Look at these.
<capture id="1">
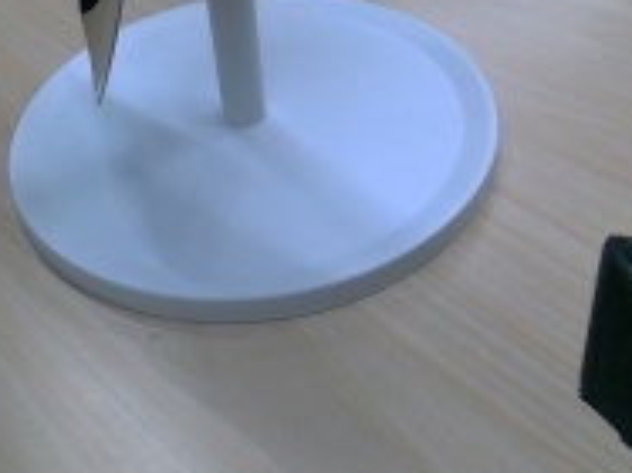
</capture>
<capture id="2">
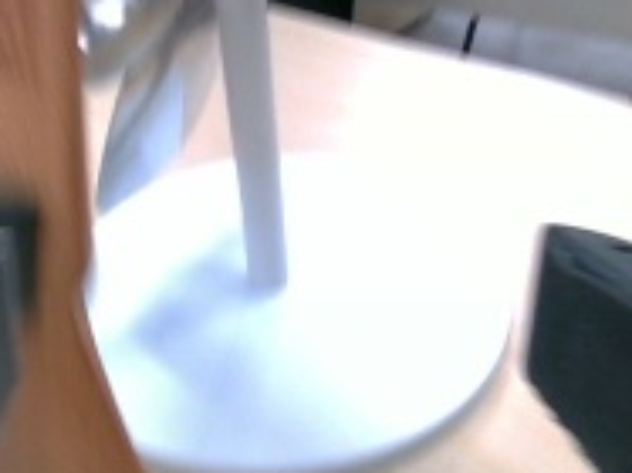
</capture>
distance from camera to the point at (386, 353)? ~12.0 inches
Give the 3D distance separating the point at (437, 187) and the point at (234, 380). ~6.9 inches
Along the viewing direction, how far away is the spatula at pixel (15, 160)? ~5.0 inches
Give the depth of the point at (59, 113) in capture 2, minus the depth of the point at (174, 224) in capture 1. -5.8 inches
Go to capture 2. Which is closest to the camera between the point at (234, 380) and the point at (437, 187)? The point at (234, 380)
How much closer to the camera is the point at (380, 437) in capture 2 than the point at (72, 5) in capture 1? 6.0 inches
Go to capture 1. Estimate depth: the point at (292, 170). ~11.5 inches
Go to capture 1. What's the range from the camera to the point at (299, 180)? ~11.3 inches
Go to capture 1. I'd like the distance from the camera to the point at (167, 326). ~10.0 inches
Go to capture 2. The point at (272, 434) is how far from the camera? ~10.7 inches
